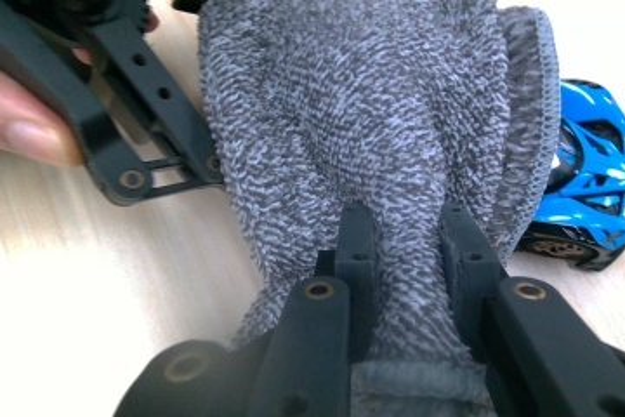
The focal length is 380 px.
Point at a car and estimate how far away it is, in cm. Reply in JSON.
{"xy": [599, 197], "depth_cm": 12.8}
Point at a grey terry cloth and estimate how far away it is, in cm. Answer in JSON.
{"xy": [382, 99], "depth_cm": 9.5}
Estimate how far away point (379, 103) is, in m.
0.09
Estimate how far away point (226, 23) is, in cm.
10.1
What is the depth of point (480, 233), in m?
0.08
